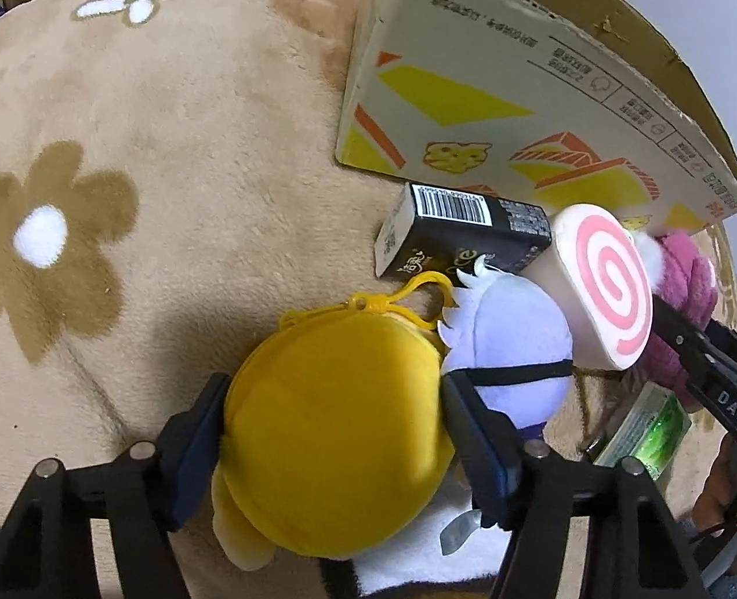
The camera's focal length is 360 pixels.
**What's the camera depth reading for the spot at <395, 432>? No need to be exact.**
The spot at <395, 432> sits 10 centimeters from the camera.

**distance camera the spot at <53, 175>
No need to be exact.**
The spot at <53, 175> is at a depth of 12 centimeters.

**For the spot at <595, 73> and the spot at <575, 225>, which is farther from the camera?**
Depth comparison of the spot at <595, 73> and the spot at <575, 225>: the farther is the spot at <575, 225>.

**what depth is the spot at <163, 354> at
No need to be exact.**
The camera sees the spot at <163, 354> at a depth of 12 centimeters.

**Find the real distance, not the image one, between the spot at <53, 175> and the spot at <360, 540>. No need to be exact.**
The spot at <53, 175> and the spot at <360, 540> are 21 centimeters apart.

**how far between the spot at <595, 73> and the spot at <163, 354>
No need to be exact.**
The vector from the spot at <595, 73> to the spot at <163, 354> has a length of 19 centimeters.

